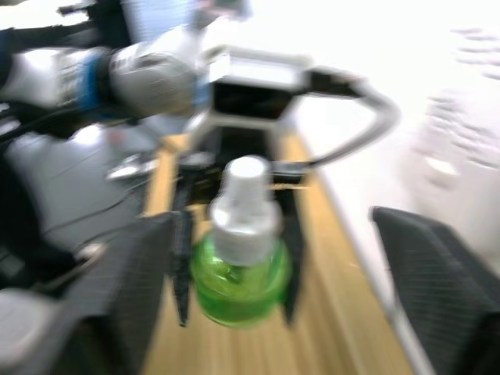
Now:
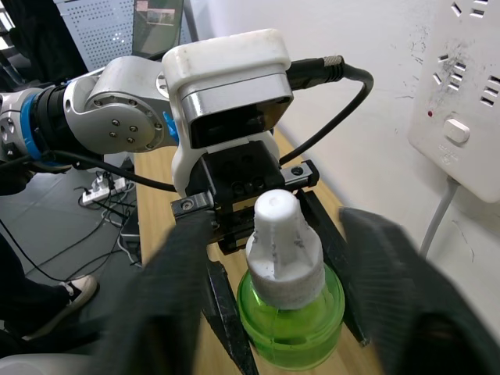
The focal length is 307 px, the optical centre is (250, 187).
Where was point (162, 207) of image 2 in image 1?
hidden
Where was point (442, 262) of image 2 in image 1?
hidden
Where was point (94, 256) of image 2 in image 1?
[109, 228]
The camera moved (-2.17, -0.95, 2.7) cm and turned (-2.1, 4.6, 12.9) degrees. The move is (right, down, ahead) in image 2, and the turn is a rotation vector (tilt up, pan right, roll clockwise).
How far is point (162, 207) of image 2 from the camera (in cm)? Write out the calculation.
In image 1: hidden, so can't triangulate
Estimated depth ≈ 49.0 cm
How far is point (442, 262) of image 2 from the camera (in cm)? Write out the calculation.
In image 1: hidden, so can't triangulate
Estimated depth ≈ 28.1 cm
